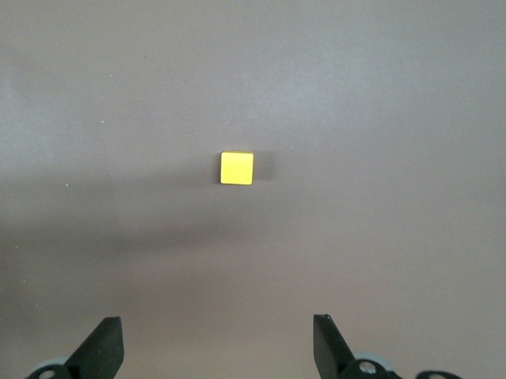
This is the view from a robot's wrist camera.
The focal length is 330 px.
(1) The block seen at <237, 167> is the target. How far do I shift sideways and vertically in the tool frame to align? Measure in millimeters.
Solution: You'd move 12mm right and 74mm up.
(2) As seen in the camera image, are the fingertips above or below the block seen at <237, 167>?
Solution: In the camera image, the fingertips are below the block seen at <237, 167>.
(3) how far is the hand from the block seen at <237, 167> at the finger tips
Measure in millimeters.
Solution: About 375mm from the block seen at <237, 167>.
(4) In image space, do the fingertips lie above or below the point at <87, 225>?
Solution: In the image, the fingertips are below the point at <87, 225>.
